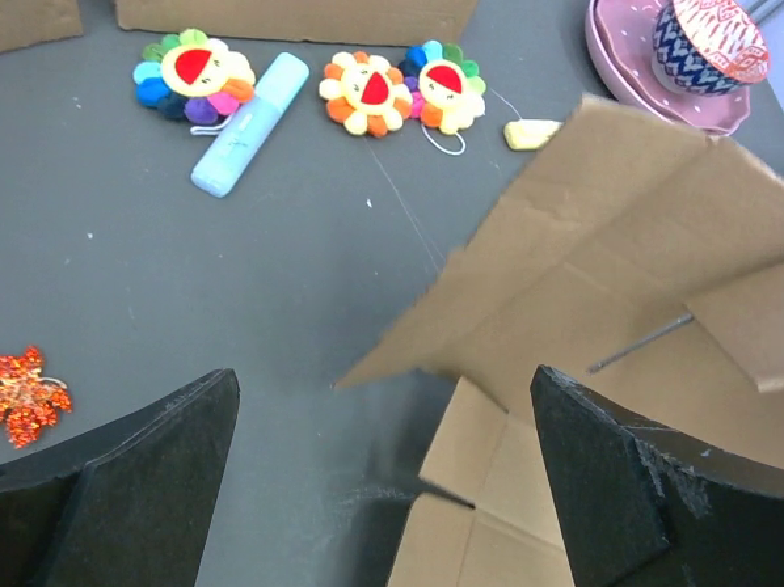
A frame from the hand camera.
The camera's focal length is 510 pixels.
> Which side of the matt brown cardboard paper box at <641, 219> would you tap to send it away from the middle of the picture, right or left?
Left
> Which way should the camera turn, right or left, for the matt brown cardboard paper box at <641, 219> to still be visible after whatever is at the centre of the current view has left the frame?
Right
